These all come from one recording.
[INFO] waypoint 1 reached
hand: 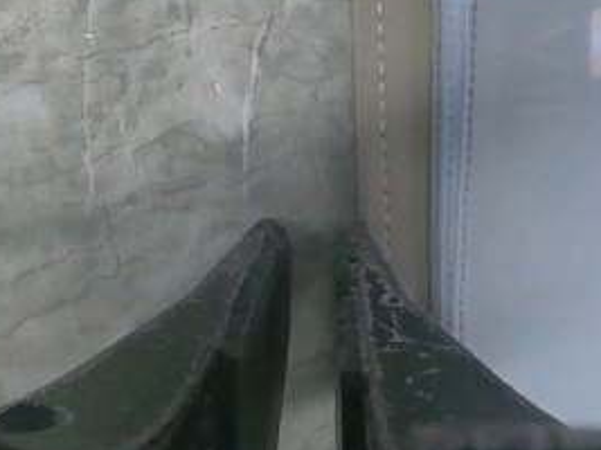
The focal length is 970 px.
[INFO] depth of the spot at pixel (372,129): 0.152 meters.
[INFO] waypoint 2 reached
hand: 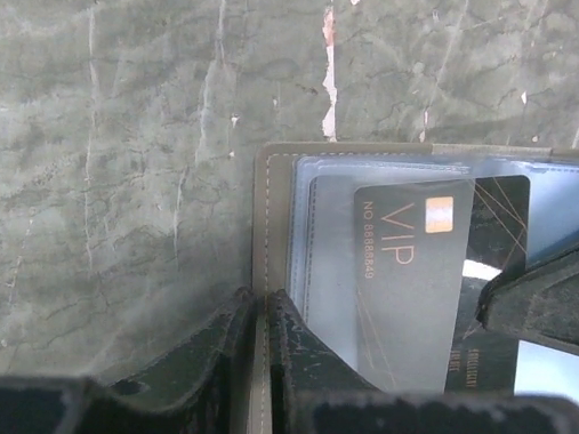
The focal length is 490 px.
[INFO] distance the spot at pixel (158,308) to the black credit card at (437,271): 0.088 meters.
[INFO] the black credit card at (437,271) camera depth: 0.160 meters.
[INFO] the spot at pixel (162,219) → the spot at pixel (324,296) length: 0.055 meters.
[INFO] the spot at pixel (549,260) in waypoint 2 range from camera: 0.157 meters.
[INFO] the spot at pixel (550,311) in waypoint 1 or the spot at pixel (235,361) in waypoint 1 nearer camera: The spot at pixel (235,361) in waypoint 1.
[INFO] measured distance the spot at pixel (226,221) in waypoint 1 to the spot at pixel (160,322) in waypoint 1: 0.049 meters.
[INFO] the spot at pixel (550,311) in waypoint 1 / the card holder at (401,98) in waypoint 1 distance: 0.045 meters.
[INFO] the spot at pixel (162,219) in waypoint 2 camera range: 0.135 meters.
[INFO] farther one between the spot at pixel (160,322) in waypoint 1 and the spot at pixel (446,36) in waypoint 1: The spot at pixel (446,36) in waypoint 1.
